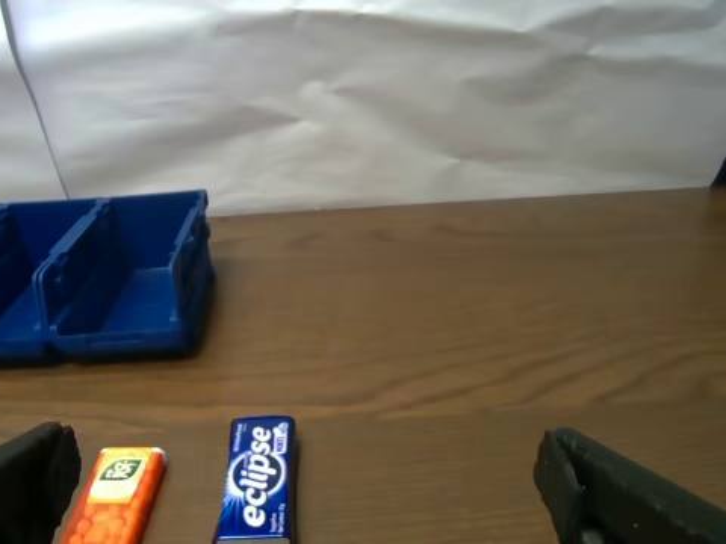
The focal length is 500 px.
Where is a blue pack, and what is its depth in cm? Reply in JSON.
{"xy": [262, 470], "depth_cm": 26.3}
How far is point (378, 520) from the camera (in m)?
0.258
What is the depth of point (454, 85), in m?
0.528
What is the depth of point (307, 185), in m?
0.582
